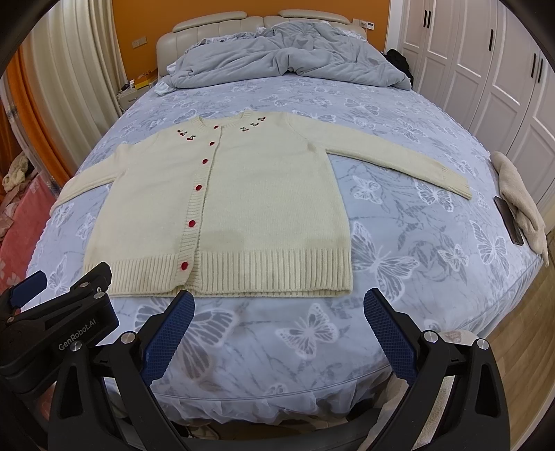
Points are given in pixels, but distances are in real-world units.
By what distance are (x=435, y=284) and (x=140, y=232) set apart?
497 mm

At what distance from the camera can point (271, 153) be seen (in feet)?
1.459

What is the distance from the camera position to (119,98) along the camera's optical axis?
49.05 inches

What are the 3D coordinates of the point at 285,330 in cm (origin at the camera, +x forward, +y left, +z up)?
(24.6, -0.8, -11.8)

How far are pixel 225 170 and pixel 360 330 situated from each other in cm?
37.5

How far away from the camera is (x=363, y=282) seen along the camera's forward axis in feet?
0.911

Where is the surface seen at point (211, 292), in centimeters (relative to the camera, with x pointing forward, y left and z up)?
(26.7, 8.8, -7.6)

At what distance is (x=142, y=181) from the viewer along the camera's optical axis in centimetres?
41.1

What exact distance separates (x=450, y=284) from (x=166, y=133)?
775mm

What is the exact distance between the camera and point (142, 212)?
13.98 inches

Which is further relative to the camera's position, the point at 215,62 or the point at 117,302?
the point at 215,62

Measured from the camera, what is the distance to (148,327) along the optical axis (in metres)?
0.073

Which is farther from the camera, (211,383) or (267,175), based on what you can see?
(267,175)

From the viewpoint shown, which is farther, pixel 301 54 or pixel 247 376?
pixel 301 54

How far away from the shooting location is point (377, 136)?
0.513 meters

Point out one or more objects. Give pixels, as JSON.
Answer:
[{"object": "beige cloth", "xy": [520, 201]}, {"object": "dark phone", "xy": [508, 220]}]

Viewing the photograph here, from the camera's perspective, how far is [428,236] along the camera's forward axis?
1.040 ft

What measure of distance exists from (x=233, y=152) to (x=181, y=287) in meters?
0.321
